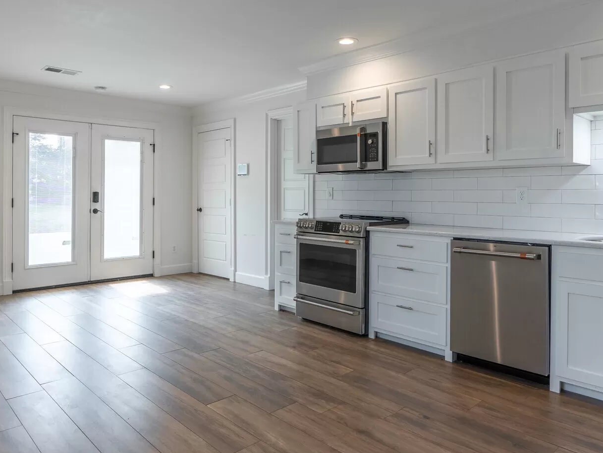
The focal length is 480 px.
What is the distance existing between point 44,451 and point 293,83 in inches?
168

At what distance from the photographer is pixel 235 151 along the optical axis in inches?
248

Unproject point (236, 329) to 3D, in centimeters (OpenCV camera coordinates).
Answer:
(-57, 88, 418)

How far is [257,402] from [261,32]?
8.77 feet

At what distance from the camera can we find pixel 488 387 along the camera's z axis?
10.0 feet

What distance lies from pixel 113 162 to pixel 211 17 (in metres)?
3.48

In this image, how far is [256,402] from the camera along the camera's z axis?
9.08ft

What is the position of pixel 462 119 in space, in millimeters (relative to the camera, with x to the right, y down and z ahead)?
(1199, -808, 3602)

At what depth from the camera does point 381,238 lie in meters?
3.91

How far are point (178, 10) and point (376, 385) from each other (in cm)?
281

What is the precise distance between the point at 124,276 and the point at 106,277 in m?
0.26

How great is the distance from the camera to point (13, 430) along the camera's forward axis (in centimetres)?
240

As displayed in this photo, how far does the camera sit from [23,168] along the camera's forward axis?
5426 millimetres

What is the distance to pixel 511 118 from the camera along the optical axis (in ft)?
10.9

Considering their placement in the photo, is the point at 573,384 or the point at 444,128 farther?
the point at 444,128

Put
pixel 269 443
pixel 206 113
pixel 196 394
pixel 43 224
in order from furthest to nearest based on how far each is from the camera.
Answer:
pixel 206 113
pixel 43 224
pixel 196 394
pixel 269 443

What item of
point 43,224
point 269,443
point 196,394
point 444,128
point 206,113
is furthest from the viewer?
point 206,113

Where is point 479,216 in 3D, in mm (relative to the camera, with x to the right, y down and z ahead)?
(1412, -93, 3877)

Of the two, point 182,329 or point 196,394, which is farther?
point 182,329

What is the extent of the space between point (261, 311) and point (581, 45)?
11.3ft

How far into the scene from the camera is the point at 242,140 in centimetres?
621

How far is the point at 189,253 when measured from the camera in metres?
7.11

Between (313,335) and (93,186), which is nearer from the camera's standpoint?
(313,335)
